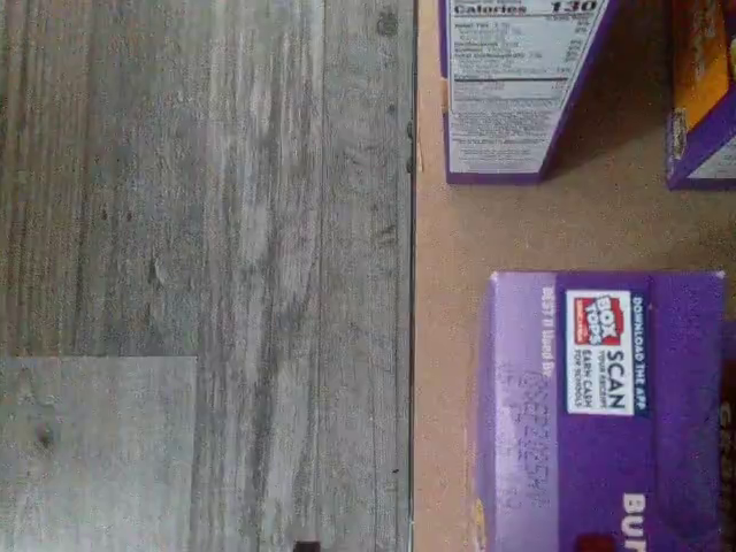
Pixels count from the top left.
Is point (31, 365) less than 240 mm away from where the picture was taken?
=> No.
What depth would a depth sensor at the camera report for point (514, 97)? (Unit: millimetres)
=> 240 mm.
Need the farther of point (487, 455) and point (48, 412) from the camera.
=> Point (48, 412).
